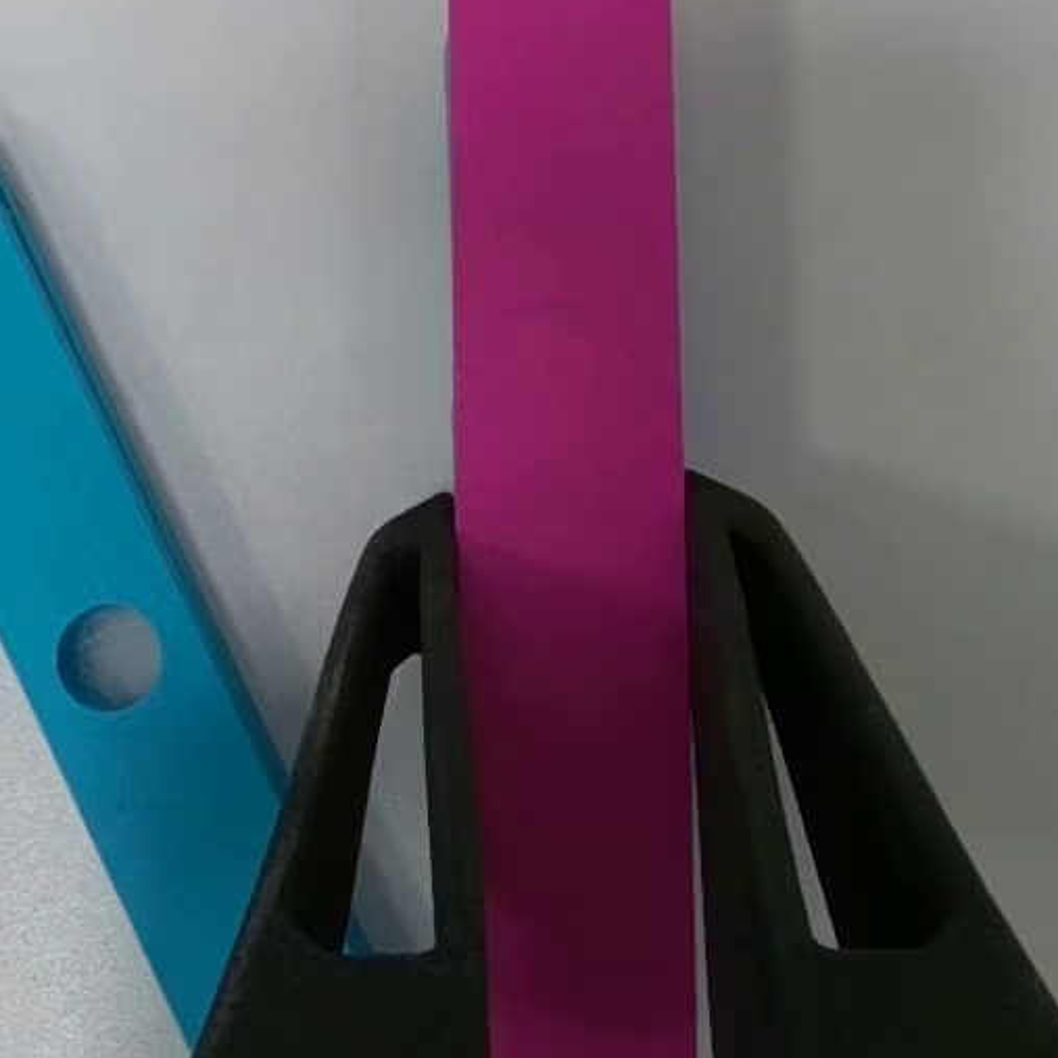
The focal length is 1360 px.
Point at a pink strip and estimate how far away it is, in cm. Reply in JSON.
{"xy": [562, 241], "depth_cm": 12.0}
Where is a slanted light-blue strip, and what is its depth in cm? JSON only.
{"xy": [32, 537], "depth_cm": 13.1}
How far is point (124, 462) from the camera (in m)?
0.133
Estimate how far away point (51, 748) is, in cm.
12.9
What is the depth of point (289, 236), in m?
0.138
